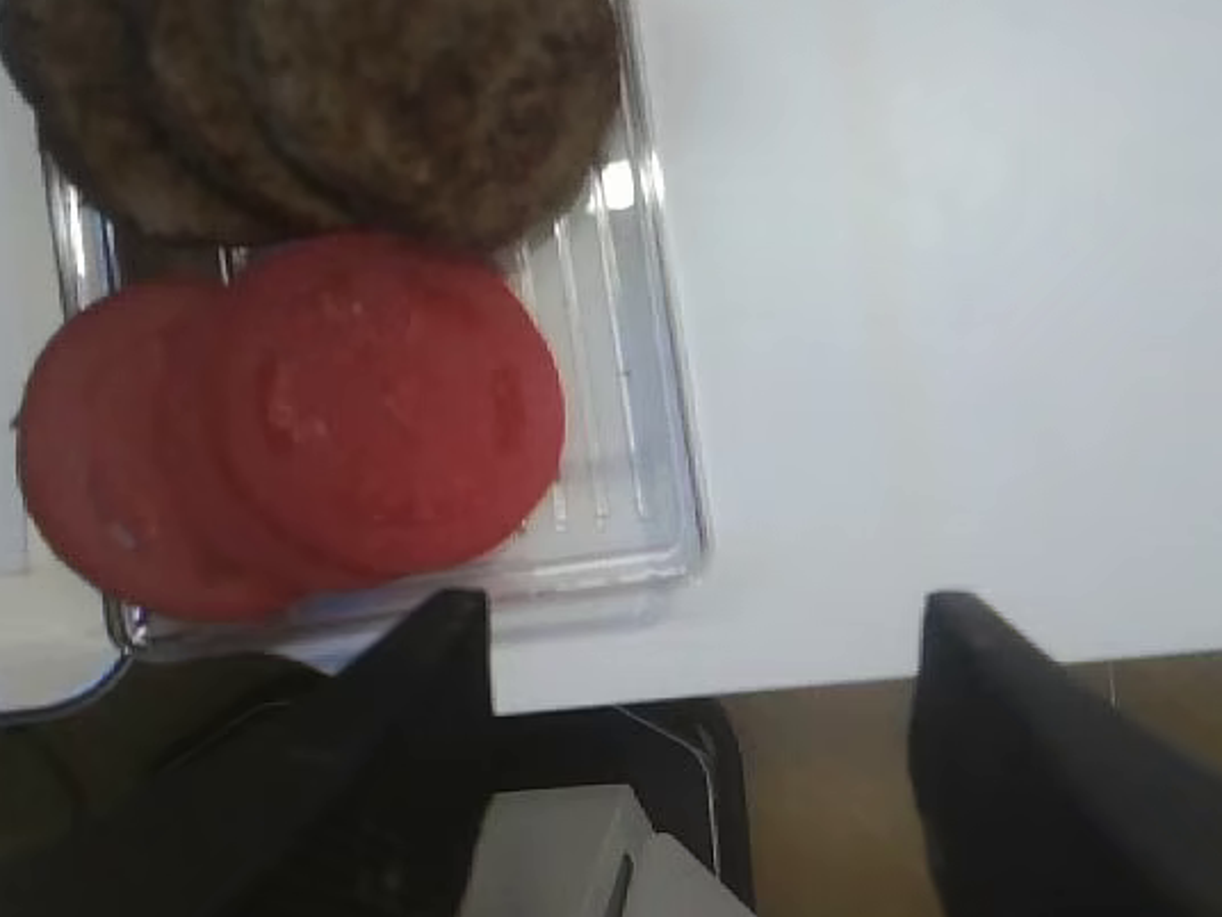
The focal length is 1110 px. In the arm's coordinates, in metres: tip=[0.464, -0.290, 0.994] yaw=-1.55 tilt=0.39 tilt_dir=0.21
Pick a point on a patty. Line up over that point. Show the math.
Patty: pixel (436, 69)
Where the gripper would land: (749, 540)
Offset right in the picture ≈ -0.071 m
Offset up in the picture ≈ 0.109 m
Picture right, in the arm's axes = (cos(yaw), sin(yaw)) = (cos(-1.55), sin(-1.55)) = (0.021, -1.000)
Picture up, in the arm's axes = (-sin(yaw), cos(yaw)) = (1.000, 0.021)
Move = offset right × picture right + offset up × picture up = -0.071 × (0.021, -1.000) + 0.109 × (1.000, 0.021) = (0.108, 0.073) m
Target = tip + move = (0.464, -0.290) + (0.108, 0.073) = (0.572, -0.217) m
Length of the move = √(0.108² + 0.073²) = 0.130 m
Lined up before moving (within 0.02 m)? 0.130 ≥ 0.02, so no
